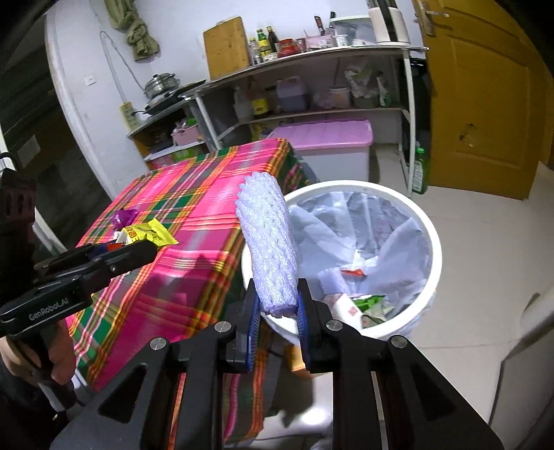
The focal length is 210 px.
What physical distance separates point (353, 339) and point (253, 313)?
44 mm

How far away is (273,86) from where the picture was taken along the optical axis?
104.6 centimetres

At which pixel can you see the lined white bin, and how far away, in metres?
(435,263), 0.180 metres

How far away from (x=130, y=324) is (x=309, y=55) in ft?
3.142

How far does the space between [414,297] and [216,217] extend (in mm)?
270

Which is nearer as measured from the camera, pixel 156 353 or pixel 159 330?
pixel 156 353

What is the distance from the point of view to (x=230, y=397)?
187 millimetres

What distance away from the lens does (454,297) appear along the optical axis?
1.728ft

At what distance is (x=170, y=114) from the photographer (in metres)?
1.163

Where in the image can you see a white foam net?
(268, 251)

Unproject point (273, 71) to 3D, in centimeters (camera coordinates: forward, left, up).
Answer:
(98.3, 1.4, 94.4)

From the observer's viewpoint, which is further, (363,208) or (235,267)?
(363,208)

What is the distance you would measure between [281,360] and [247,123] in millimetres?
1275

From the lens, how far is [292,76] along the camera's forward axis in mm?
1003

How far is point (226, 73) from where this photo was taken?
1060 mm

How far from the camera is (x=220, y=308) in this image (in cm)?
20.7

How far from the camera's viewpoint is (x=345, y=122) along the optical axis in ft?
3.168

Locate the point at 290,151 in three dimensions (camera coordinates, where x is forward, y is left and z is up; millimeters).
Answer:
(455, -33, 184)

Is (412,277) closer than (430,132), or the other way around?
(412,277)
